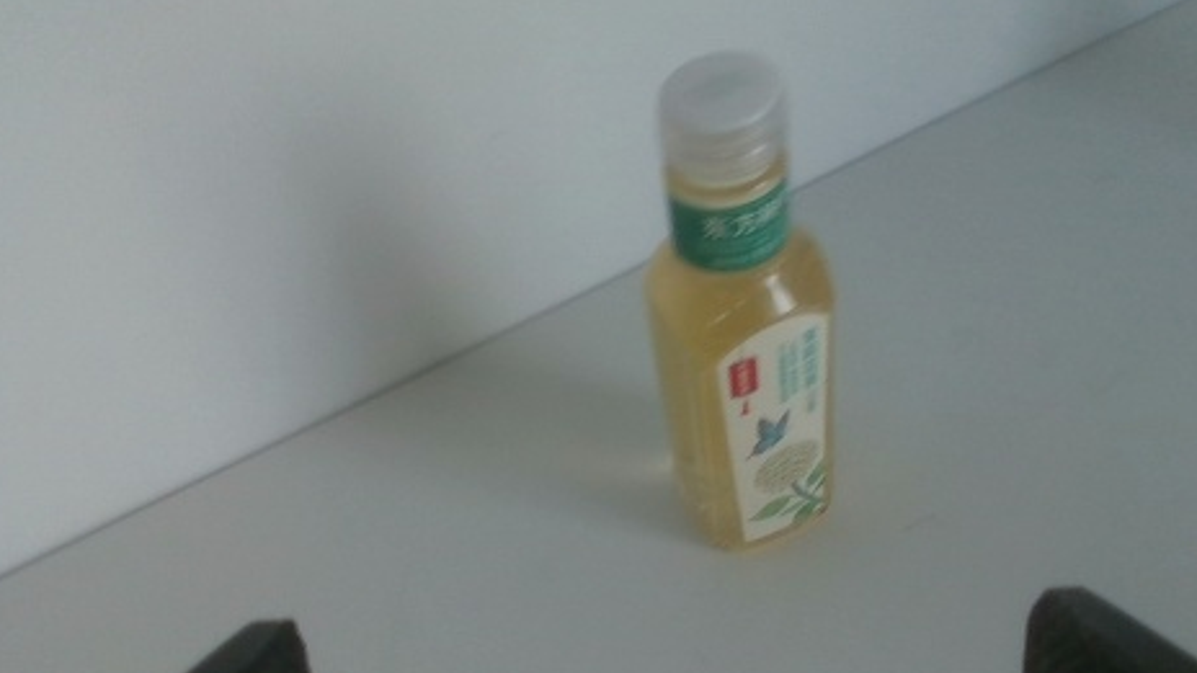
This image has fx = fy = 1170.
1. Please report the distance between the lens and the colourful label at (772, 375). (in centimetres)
41.1
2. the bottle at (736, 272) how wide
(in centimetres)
6.5
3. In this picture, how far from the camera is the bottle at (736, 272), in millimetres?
382
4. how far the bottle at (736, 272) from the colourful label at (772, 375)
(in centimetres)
4.7
